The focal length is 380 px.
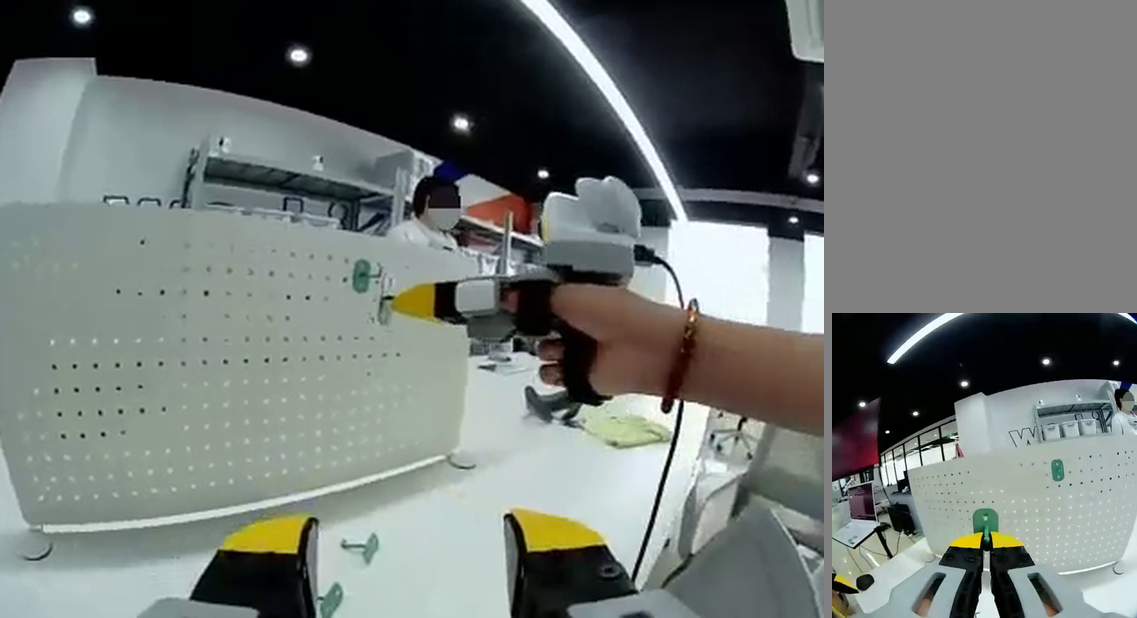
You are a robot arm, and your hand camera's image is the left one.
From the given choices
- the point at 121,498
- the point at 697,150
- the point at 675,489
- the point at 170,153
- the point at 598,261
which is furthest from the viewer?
the point at 697,150

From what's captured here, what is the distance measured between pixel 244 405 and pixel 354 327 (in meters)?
0.181

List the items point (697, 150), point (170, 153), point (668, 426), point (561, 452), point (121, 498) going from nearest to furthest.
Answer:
point (121, 498)
point (561, 452)
point (668, 426)
point (170, 153)
point (697, 150)

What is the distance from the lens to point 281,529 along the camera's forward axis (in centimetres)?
9.0

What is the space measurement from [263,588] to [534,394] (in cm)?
95.3

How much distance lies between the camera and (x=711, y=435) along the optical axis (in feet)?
8.680

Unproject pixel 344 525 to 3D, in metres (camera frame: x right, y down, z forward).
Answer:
(-0.086, 0.274, 0.422)

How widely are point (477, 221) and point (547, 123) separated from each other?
53.05 inches

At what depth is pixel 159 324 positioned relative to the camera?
0.339m

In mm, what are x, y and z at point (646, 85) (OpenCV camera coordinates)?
(1952, -1919, 2323)

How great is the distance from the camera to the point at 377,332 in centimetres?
53.5

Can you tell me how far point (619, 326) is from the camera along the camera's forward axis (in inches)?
8.01

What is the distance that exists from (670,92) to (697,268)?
3105mm

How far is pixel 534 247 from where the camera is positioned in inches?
180.46

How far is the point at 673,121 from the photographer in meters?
2.674

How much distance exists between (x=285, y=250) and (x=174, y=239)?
134 millimetres

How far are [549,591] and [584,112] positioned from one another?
156.97 inches

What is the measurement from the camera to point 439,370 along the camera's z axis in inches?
24.81

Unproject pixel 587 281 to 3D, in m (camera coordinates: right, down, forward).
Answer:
(0.115, -0.020, 0.232)

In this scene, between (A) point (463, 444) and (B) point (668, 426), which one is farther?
(B) point (668, 426)

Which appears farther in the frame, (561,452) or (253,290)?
(561,452)

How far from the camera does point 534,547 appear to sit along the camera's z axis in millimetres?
79

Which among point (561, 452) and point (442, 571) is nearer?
point (442, 571)
